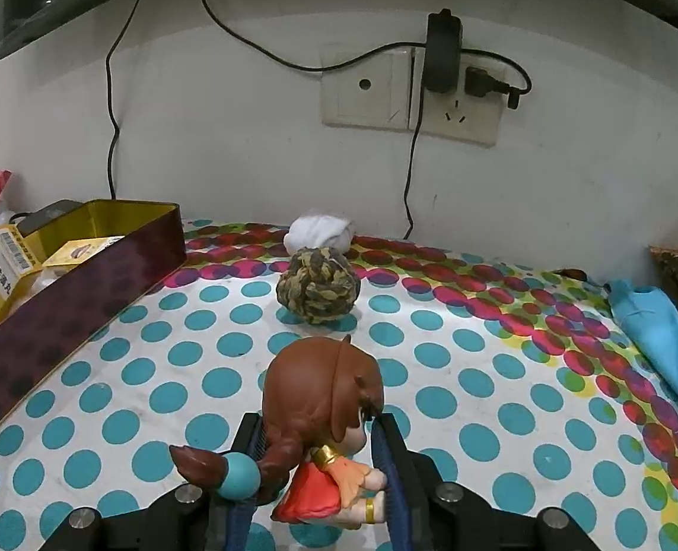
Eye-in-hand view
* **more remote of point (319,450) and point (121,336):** point (121,336)
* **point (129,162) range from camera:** 42.1 cm
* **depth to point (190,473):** 6.9 cm
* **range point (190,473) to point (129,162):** 47.6 cm
